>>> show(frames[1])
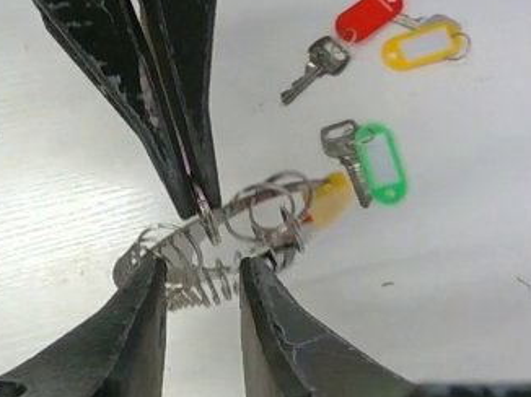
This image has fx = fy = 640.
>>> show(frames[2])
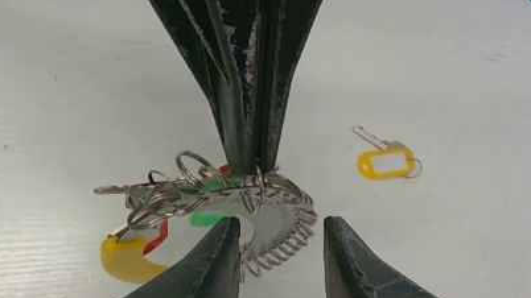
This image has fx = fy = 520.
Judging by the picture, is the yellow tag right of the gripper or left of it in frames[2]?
right
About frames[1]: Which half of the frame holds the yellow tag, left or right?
right
